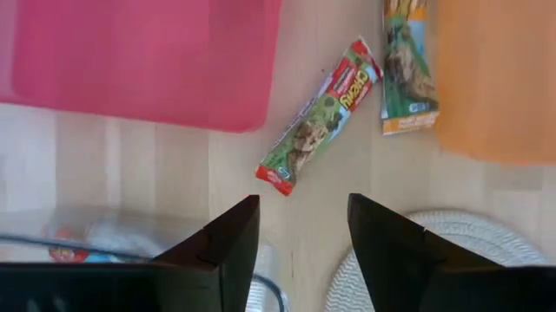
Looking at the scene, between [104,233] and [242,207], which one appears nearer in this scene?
[242,207]

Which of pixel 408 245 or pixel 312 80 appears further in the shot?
pixel 312 80

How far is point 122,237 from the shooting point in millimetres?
238

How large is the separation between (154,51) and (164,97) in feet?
0.140

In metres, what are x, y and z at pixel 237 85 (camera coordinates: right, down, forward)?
(-0.038, -0.064, 0.247)

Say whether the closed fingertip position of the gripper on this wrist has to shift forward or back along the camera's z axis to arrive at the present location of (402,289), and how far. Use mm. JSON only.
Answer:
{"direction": "back", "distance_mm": 42}

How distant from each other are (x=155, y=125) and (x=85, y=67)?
0.086 m

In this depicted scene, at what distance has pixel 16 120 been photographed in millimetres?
259

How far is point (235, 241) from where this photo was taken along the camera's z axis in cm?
6.8

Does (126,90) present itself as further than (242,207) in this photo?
Yes

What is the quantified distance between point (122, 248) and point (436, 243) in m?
0.251

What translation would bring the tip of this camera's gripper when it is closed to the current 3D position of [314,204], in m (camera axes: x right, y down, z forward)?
(0.022, 0.023, 0.152)

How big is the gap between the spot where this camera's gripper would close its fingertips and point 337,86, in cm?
14.2

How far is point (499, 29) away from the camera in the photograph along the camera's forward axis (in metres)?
0.233

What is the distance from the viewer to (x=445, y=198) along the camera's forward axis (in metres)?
0.253

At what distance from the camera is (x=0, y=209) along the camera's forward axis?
0.265 meters

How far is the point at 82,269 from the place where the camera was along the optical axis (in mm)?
34

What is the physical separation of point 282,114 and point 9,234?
28.5cm

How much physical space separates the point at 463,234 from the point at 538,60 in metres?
0.159

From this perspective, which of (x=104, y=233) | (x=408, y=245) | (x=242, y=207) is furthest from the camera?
(x=104, y=233)

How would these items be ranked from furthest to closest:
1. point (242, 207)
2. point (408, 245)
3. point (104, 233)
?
point (104, 233)
point (242, 207)
point (408, 245)

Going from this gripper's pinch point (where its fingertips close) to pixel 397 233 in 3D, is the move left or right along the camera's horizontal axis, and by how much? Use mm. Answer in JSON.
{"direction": "right", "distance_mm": 20}

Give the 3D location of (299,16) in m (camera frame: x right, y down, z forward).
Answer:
(0.016, -0.123, 0.242)

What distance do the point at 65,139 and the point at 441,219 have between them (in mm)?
350

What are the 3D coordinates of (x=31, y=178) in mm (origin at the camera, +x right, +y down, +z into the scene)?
(-233, 18, 261)

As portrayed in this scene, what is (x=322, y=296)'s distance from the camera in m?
0.259

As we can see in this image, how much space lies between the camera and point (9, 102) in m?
0.256
